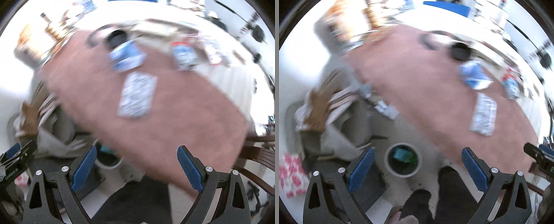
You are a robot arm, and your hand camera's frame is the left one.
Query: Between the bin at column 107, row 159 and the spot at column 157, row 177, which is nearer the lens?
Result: The spot at column 157, row 177
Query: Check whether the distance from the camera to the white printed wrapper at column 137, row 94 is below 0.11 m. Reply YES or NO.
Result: NO
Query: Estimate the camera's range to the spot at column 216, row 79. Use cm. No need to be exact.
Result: Roughly 24 cm
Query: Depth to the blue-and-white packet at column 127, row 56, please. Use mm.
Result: Roughly 266 mm
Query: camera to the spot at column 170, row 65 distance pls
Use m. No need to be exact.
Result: Roughly 0.27 m
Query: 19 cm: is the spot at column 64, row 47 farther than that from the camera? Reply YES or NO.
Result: YES
